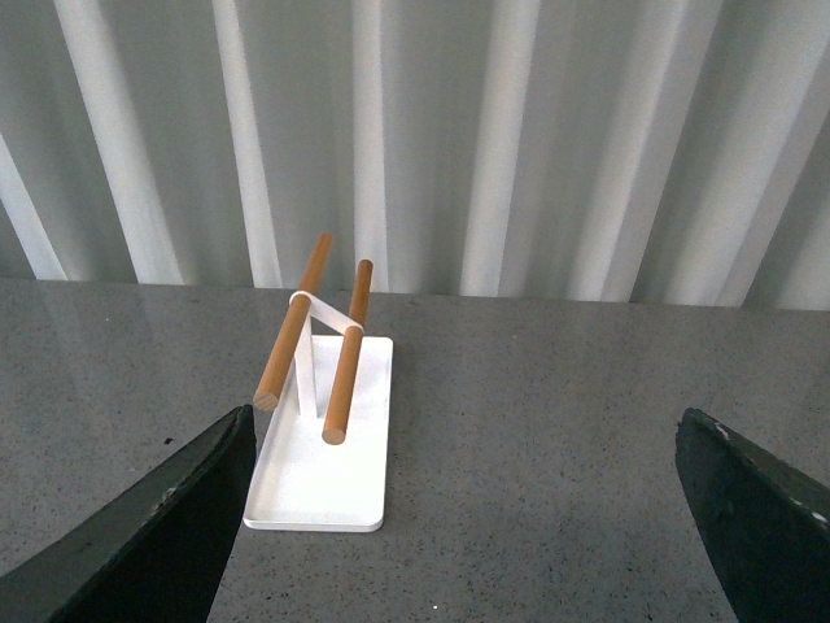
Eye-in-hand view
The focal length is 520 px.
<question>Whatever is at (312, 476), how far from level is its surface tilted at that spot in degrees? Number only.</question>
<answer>1</answer>
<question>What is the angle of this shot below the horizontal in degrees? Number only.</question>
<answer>31</answer>
